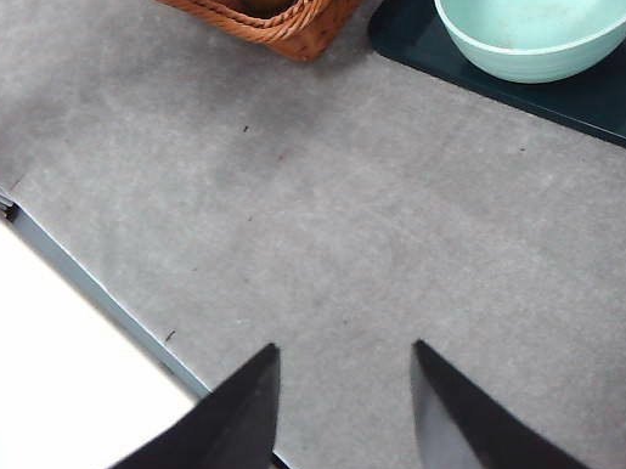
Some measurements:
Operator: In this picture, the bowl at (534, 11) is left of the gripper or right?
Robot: right
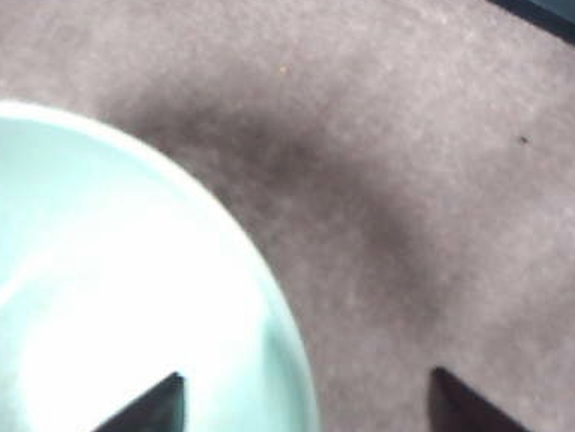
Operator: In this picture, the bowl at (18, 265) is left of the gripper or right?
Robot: left
